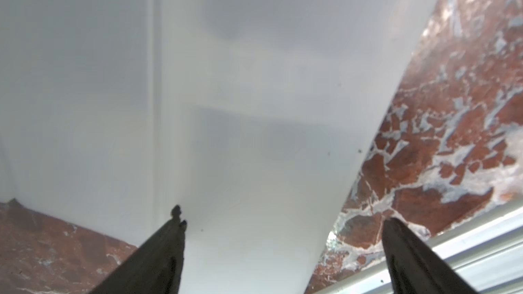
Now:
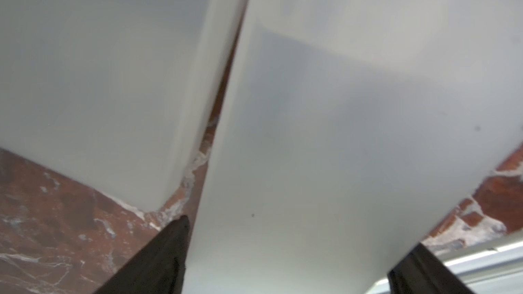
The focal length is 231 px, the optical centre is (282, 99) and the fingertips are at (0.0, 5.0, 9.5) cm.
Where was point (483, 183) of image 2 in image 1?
[395, 195]
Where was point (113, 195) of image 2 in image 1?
[118, 237]
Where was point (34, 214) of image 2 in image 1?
[61, 255]
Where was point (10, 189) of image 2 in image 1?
[41, 236]
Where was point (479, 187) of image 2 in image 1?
[394, 199]
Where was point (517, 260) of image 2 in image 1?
[450, 259]
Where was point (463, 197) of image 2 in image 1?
[385, 208]
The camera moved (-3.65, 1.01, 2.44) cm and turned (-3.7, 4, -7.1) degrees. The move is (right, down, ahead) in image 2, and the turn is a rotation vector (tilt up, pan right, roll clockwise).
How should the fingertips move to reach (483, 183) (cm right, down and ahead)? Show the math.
Match in image 1: (395, 195)
Lens distortion: small
Without the rotation = (395, 195) rotated by (3.7, -4, 7.1) degrees = (362, 187)
Disparity in x = 362 − 483 = -121 px
Pixels from centre = 362 − 282 = 80 px
Depth = (focal length × move right − pixels from centre × move ahead) / disparity = (231 × (-3.65) − 80 × 2.44) / (-121) = (-843.15 − 195.2) / (-121) = -1038.35 / (-121) = 8.6 cm
Right of the camera ≈ 7.5 cm
Down from the camera ≈ 2.9 cm
Offset = (right, down, depth) − fingertips = (7.5, 2.9, 8.6) − (0.0, 5.0, 9.5) = (7.5, -2.1, -0.9) cm
Between the fingers? no
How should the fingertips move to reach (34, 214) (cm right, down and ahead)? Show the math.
Match in image 1: (61, 255)
Lens distortion: small
Without the rotation = (61, 255) rotated by (3.7, -4, 7.1) degrees = (19, 215)
Disparity in x = 19 − 34 = -15 px
Pixels from centre = 19 − 282 = -263 px
Depth = (focal length × move right − pixels from centre × move ahead) / disparity = (231 × (-3.65) − (-263) × 2.44) / (-15) = (-843.15 − (-641.72)) / (-15) = -201.43 / (-15) = 13.4 cm
Right of the camera ≈ -14.4 cm
Down from the camera ≈ 6.3 cm
Offset = (right, down, depth) − fingertips = (-14.4, 6.3, 13.4) − (0.0, 5.0, 9.5) = (-14.4, 1.3, 3.9) cm
Between the fingers? no
